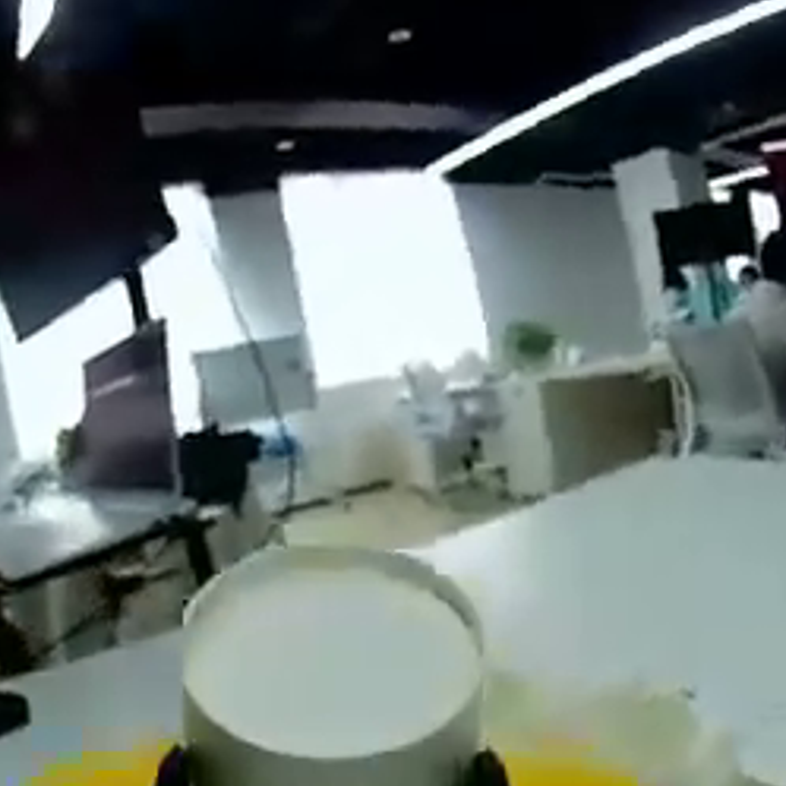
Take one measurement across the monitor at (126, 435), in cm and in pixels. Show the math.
Actual size ≈ 22.4 cm
Edges: (126, 339), (126, 490)
Size in pixels = 490 - 339 = 151 px
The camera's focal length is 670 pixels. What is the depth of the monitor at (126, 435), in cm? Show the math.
Depth = focal length · actual size / size in pixels = 670 · 22.4 / 151 = 99.4 cm
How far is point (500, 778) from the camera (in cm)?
9.8
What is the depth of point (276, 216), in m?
5.077
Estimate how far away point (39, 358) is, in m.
4.306
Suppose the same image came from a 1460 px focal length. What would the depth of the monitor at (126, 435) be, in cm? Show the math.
Depth = focal length · actual size / size in pixels = 1460 · 22.4 / 151 = 216.6 cm
